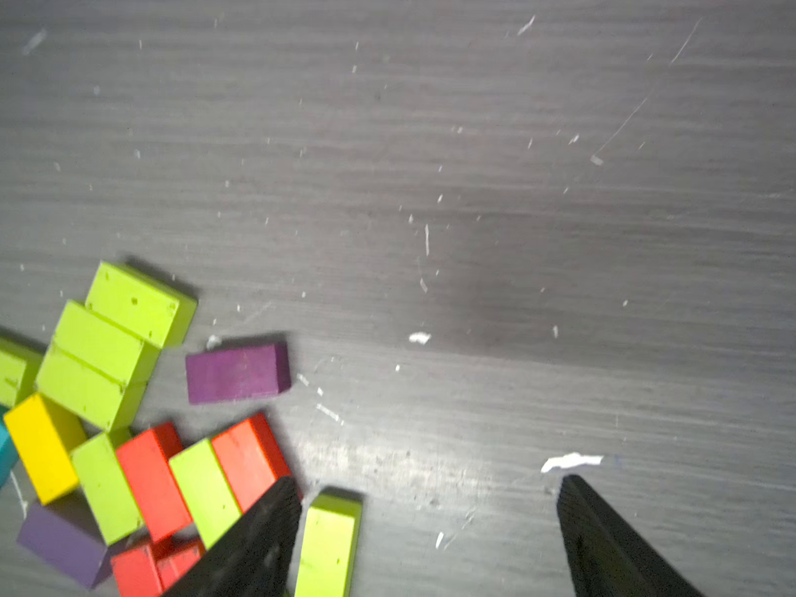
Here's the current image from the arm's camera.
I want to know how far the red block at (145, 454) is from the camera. The depth is 204 mm.
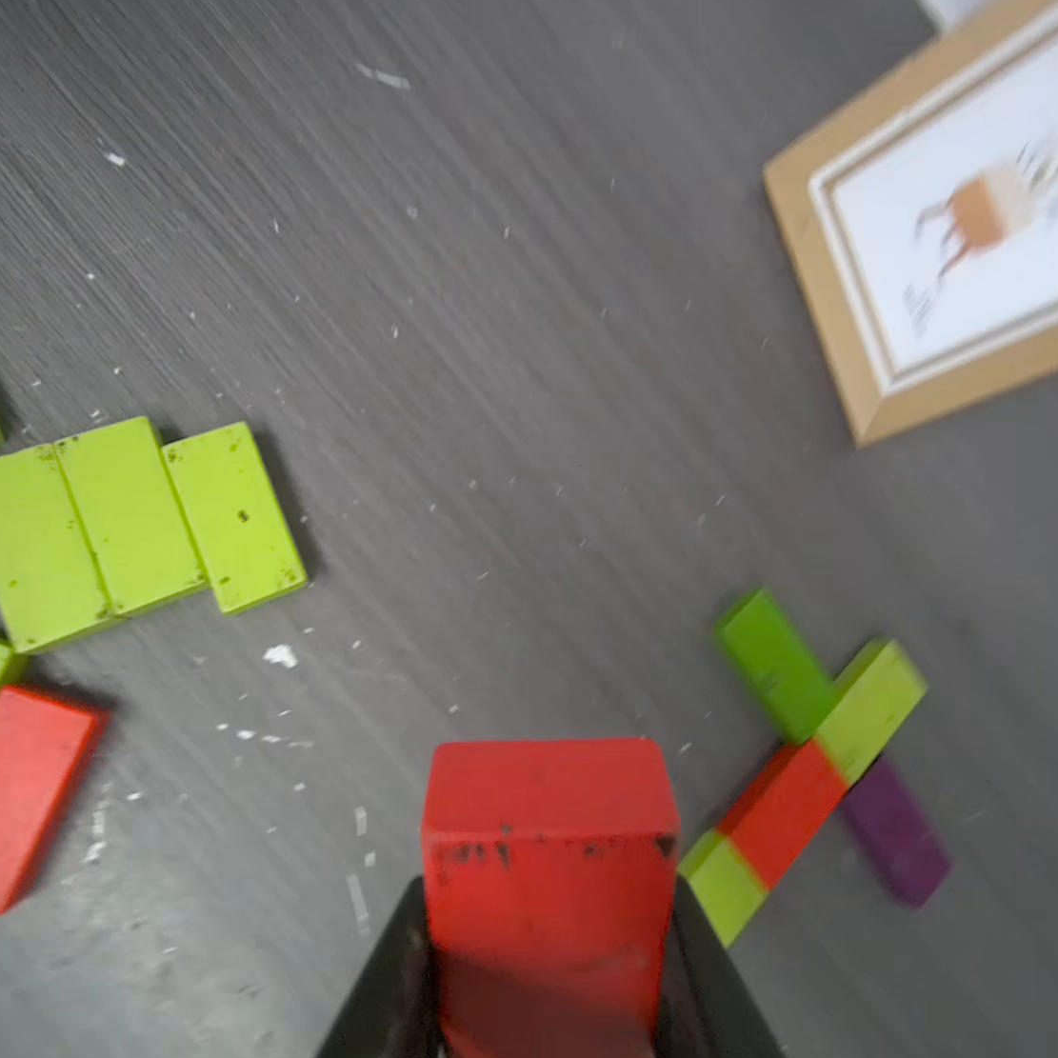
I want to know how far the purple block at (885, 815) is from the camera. The depth is 279 mm.
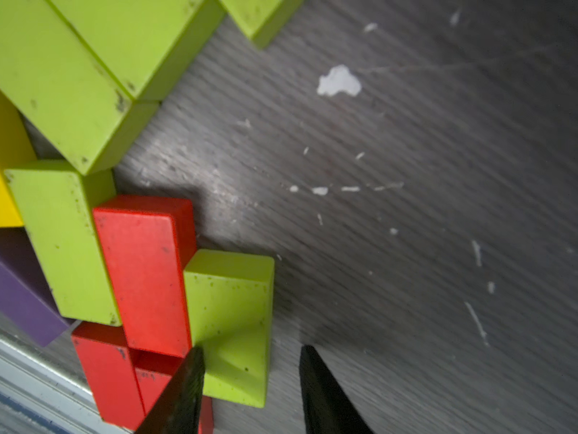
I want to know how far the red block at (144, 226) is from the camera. The depth is 75 mm.
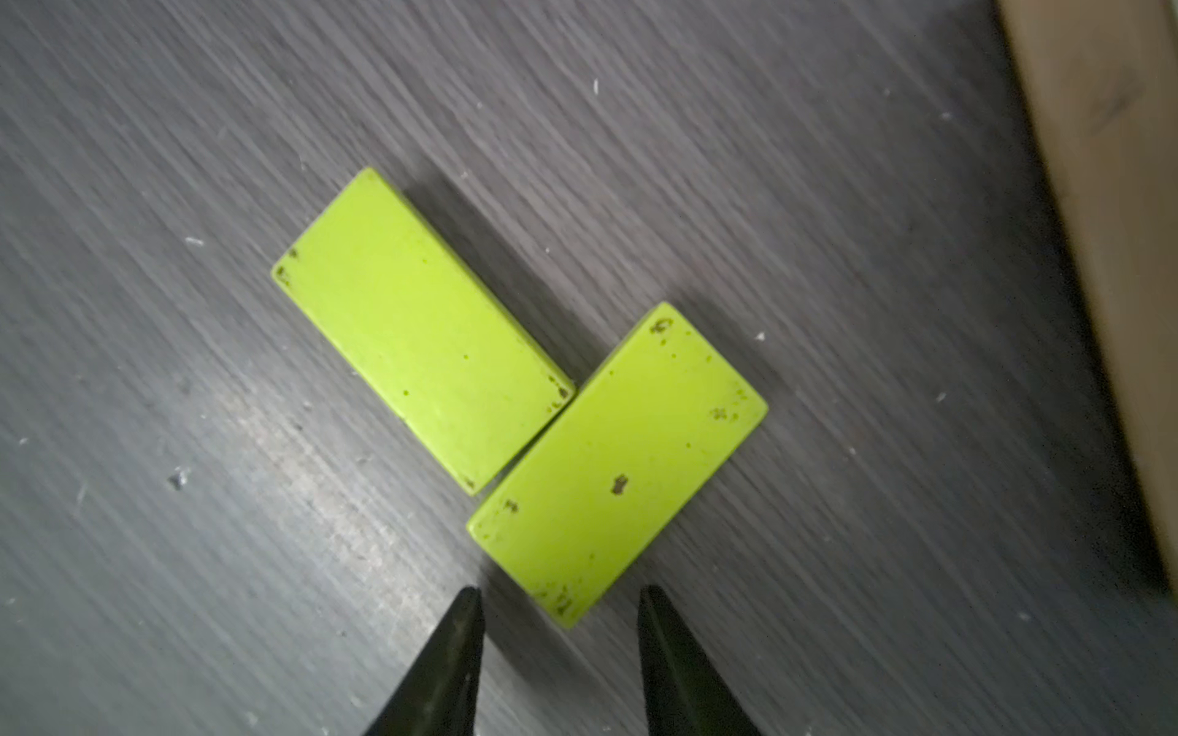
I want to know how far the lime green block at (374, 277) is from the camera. The depth is 82 mm.
